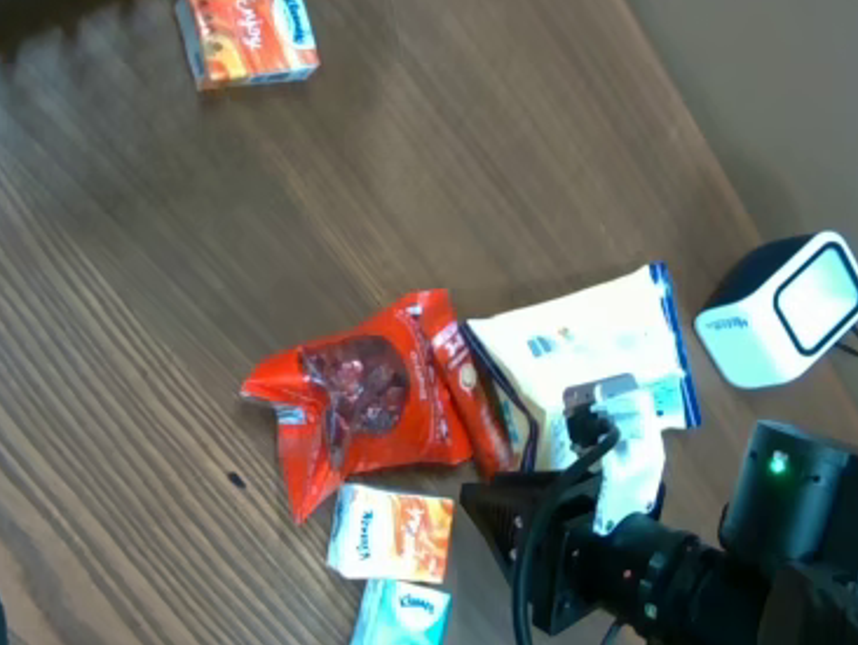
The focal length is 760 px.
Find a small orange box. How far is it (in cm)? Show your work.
Pixel: (244, 22)
Opposite edges: (186, 39), (309, 28)
Size in pixels = sqrt((309 - 186)**2 + (39 - 28)**2) = 123 px
True size ~ 7.4 cm
Depth = focal length * true size / size in pixels = 760 * 7.4 / 123 = 45.7 cm
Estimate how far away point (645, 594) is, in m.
0.376
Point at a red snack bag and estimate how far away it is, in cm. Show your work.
Pixel: (352, 385)
Opposite edges: (333, 338), (381, 468)
Size in pixels = sqrt((381 - 333)**2 + (468 - 338)**2) = 139 px
True size ~ 8.4 cm
Depth = focal length * true size / size in pixels = 760 * 8.4 / 139 = 45.9 cm
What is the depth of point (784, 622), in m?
0.090
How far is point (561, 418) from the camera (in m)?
0.486
